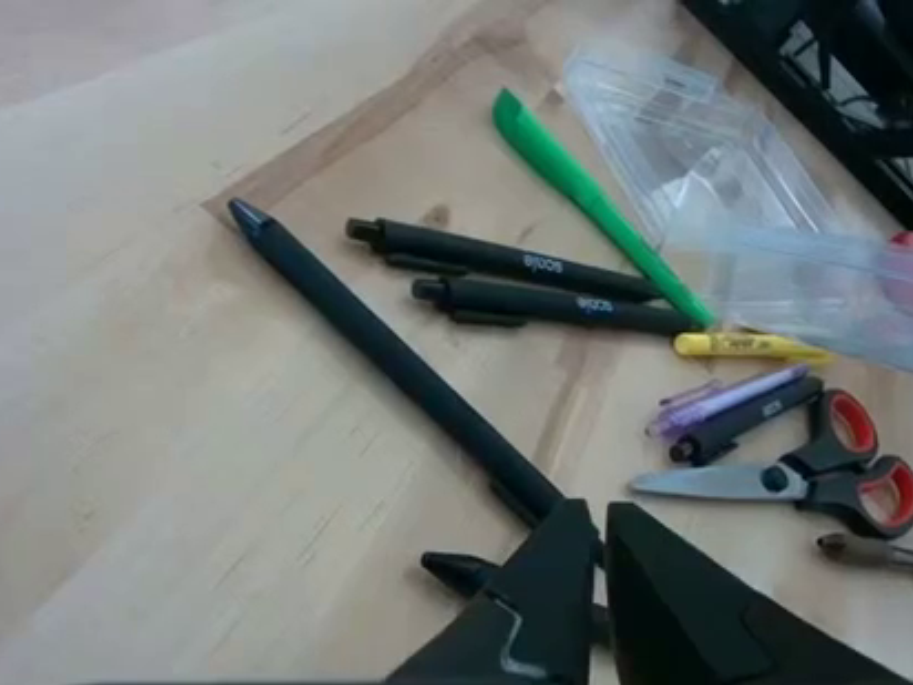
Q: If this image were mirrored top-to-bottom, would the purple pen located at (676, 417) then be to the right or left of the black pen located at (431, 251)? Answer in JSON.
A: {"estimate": "right"}
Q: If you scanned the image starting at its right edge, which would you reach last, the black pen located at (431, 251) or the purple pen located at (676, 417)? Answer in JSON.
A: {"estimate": "the black pen"}
